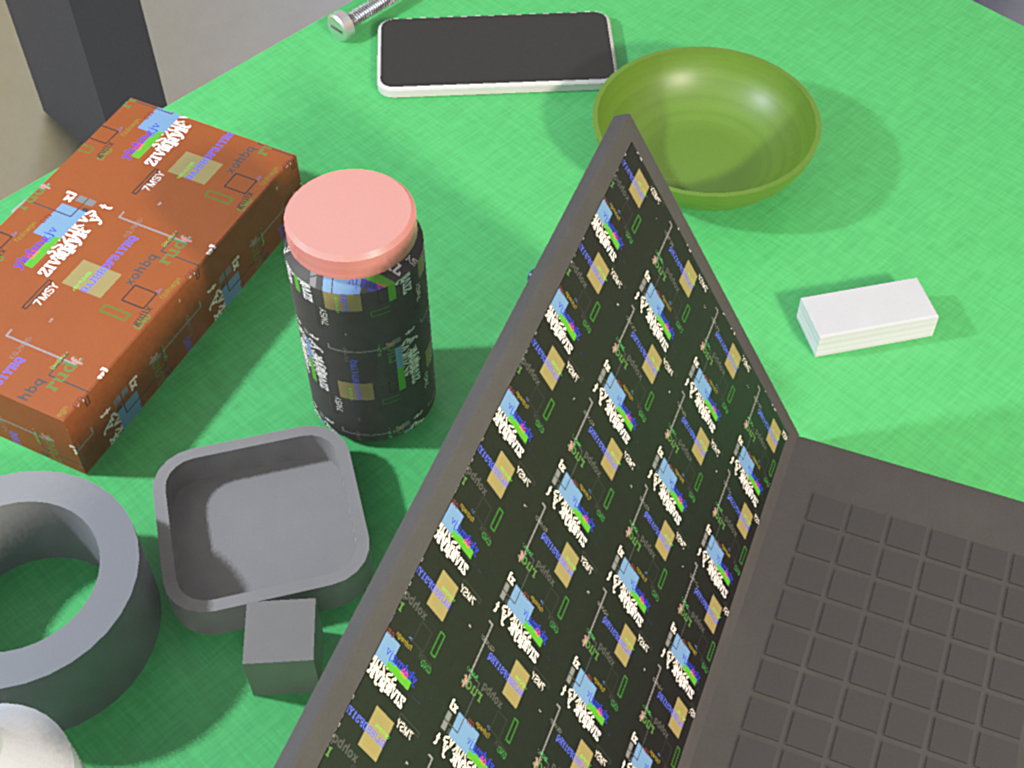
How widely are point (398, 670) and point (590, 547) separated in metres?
0.118

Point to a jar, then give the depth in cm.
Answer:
(361,302), 61.5 cm

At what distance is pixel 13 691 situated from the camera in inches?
22.43

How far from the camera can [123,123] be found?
0.789 m

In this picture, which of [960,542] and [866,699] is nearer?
[866,699]

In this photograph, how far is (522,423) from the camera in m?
0.498

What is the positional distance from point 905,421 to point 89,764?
426 mm

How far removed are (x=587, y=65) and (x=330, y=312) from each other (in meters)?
0.333

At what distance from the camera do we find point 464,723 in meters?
0.460

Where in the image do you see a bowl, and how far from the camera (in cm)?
(715, 123), 84.8 cm

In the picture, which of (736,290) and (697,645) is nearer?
(697,645)

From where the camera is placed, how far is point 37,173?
7.026 feet

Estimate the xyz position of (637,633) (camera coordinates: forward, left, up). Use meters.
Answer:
(0.552, -0.050, -0.100)

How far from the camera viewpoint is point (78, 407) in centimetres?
66.3

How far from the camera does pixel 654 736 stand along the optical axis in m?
0.558

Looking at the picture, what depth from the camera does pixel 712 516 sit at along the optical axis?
61.0cm

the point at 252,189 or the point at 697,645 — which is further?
the point at 252,189

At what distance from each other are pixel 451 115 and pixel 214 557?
33.9 cm

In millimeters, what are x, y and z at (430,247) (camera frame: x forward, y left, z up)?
(789, 47, 78)
